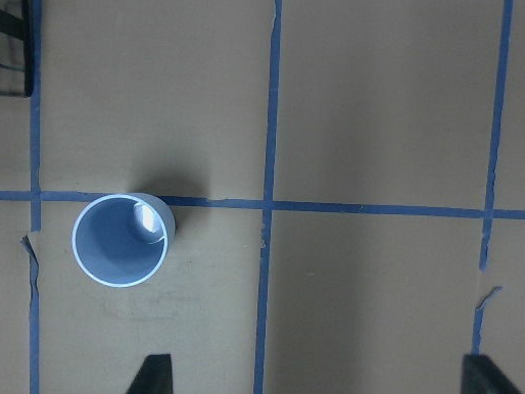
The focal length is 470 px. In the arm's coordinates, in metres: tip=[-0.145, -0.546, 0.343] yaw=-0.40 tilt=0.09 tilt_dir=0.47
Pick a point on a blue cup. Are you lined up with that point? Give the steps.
Blue cup: at (123, 235)
Going straight down, the gripper lands at: (271, 237)
Gap right in the picture ≈ -0.153 m
Gap up in the picture ≈ 0.008 m
Picture right, in the arm's axes = (cos(yaw), sin(yaw)) = (cos(-0.40), sin(-0.40)) = (0.921, -0.389)
Picture up, in the arm's axes = (-sin(yaw), cos(yaw)) = (0.389, 0.921)
Move = gap right · picture right + gap up · picture up = -0.153 · (0.921, -0.389) + 0.008 · (0.389, 0.921) = (-0.138, 0.067) m
New position = tip + move = (-0.145, -0.546) + (-0.138, 0.067) = (-0.283, -0.479) m
Distance to move = √((-0.138)² + 0.067²) = 0.153 m
Lined up (within 0.02 m)? 0.153 ≥ 0.02, so no
